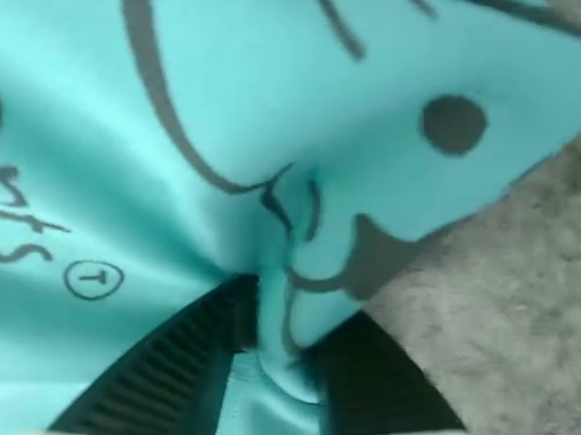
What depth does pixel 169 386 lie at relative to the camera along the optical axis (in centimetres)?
9.2

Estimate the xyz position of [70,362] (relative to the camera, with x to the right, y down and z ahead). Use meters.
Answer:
(-0.064, 0.042, 0.143)

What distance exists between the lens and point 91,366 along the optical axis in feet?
0.473

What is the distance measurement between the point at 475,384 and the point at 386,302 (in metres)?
0.046

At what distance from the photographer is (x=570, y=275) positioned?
116 millimetres

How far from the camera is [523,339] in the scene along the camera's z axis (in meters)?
0.129

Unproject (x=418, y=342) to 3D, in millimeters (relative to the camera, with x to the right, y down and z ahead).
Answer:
(35, 34, 132)

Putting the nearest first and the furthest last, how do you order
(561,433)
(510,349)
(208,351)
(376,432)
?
1. (376,432)
2. (208,351)
3. (510,349)
4. (561,433)

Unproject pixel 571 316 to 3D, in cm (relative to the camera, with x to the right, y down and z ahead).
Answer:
(7.2, 2.5, 12.3)

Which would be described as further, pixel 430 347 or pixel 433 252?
pixel 430 347

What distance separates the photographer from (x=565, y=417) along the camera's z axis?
14.9 cm

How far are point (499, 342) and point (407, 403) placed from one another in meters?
0.055

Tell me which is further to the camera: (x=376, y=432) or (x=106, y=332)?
(x=106, y=332)

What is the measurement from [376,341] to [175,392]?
43 mm

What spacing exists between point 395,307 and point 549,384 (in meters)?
0.057

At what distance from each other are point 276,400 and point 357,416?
5.7 centimetres

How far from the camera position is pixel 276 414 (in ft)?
0.456

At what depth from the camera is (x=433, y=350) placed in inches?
5.24

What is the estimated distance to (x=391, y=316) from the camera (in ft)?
0.412

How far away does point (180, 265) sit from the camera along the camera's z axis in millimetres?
132

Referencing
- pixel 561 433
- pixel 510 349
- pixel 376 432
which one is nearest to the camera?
pixel 376 432

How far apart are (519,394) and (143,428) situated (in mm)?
111

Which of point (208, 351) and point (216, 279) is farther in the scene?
point (216, 279)
